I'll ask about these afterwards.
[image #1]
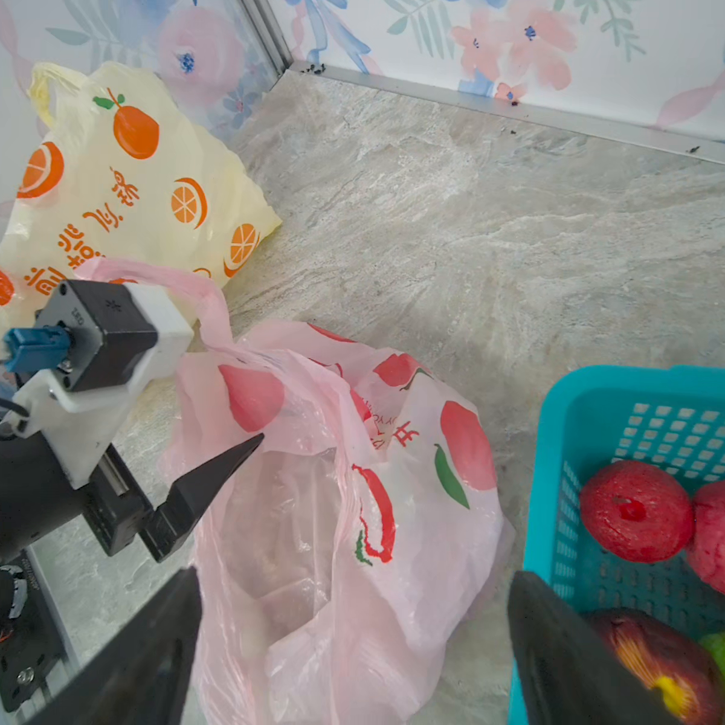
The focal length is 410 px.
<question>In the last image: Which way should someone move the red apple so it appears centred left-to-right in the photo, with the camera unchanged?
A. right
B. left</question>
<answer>B.</answer>
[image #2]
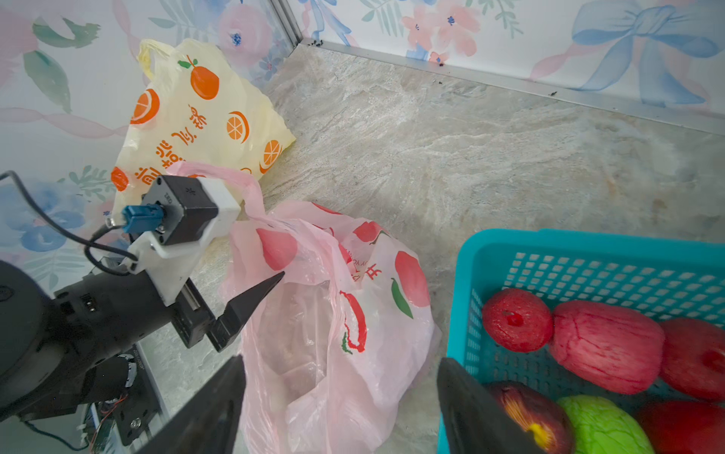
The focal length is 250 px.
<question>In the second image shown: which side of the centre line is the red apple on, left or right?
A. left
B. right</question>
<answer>B.</answer>
